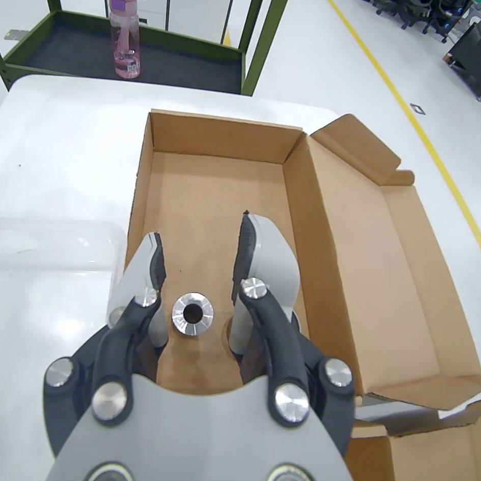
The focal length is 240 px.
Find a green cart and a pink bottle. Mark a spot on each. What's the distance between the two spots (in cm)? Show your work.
Green cart: at (46, 28), depth ~ 73.7 cm
Pink bottle: at (127, 32), depth ~ 62.3 cm
Offset across the image ~ 33.8 cm
Depth offset = 73.7 - 62.3 = 11.4 cm
Straight-line distance = sqrt(offset across the image**2 + depth offset**2) = sqrt(33.8**2 + 11.4**2) = 35.7 cm
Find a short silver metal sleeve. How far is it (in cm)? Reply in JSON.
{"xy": [191, 315], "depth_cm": 23.3}
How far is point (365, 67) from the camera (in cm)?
191.7
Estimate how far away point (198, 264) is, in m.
0.30
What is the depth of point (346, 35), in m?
2.15
